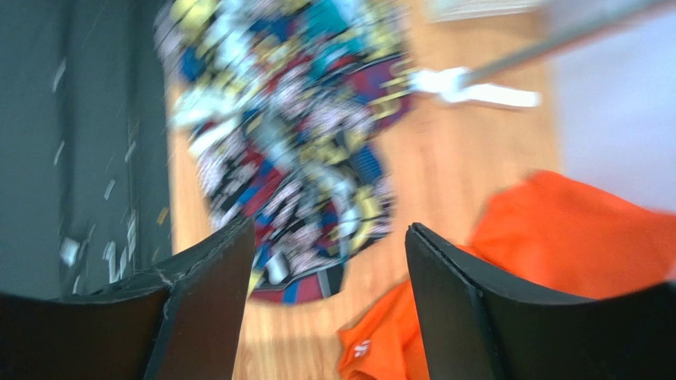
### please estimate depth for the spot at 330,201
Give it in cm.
About 41.0 cm.

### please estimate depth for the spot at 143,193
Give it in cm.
About 37.5 cm.

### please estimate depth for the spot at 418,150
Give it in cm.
About 53.3 cm.

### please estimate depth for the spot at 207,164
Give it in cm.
About 38.8 cm.

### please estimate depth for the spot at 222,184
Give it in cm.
About 38.7 cm.

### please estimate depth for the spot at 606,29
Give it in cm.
About 34.8 cm.

